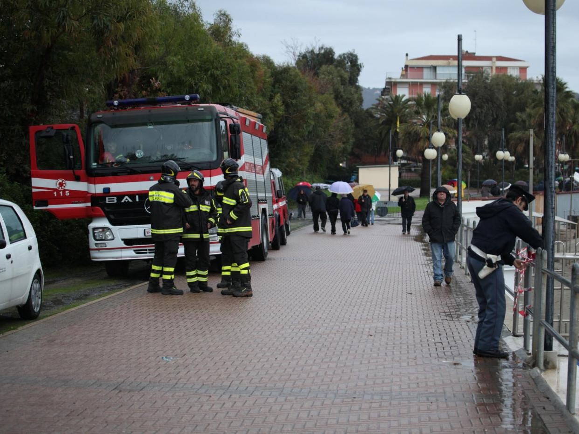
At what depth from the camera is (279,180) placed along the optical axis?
2511 centimetres

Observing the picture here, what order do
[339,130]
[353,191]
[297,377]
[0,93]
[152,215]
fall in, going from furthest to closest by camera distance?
[339,130], [353,191], [0,93], [152,215], [297,377]

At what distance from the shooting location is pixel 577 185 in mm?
69990

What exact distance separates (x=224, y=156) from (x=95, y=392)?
26.8ft

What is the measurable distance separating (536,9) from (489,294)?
3.00 m

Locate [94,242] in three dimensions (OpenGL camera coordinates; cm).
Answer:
(-353, -45, -1427)

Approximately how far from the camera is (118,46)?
1596cm

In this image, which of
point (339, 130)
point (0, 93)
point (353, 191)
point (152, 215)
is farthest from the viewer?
point (339, 130)

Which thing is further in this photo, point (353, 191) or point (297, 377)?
point (353, 191)

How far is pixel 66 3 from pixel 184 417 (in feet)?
35.3

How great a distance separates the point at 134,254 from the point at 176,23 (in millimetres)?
13749

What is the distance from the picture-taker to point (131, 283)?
1448 centimetres

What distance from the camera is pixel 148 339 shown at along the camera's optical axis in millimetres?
8959

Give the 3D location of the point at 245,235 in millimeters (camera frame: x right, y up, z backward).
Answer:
(-671, -280, -12097)

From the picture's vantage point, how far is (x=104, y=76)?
679 inches

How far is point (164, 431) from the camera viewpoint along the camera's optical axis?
5652 millimetres

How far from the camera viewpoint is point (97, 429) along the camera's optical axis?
571 cm

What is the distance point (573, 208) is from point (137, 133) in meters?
30.5

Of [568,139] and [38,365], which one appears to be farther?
[568,139]

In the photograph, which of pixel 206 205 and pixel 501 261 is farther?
pixel 206 205

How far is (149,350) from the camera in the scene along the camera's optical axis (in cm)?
837

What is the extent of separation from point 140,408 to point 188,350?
2147 mm

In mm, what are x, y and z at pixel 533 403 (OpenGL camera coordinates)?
(1979, -1510, -6261)
